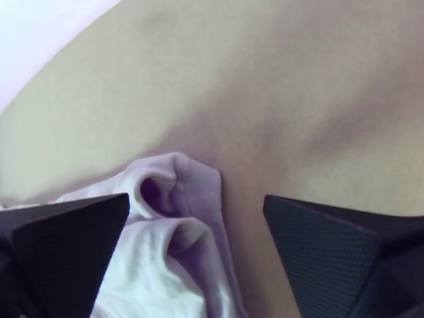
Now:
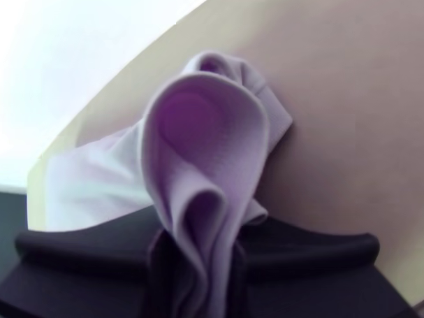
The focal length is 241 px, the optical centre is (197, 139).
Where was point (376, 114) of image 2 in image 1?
[214, 107]
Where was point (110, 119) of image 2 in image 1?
[46, 104]
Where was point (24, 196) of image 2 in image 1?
out of view
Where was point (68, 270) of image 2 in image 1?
on the gripper
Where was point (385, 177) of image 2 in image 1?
[220, 146]
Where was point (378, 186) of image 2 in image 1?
[215, 152]
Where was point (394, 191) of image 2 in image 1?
[226, 155]
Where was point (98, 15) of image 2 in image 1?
[28, 22]
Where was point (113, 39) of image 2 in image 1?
[42, 37]
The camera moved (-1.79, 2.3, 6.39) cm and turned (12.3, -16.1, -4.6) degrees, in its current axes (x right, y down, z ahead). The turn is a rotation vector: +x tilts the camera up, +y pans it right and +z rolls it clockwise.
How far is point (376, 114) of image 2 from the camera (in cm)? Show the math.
Match in image 1: (214, 107)
Lens distortion: too large to triangulate
Depth: about 7.3 cm
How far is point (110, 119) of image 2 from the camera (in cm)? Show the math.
Match in image 1: (46, 104)
Lens distortion: too large to triangulate
Depth: about 21.5 cm
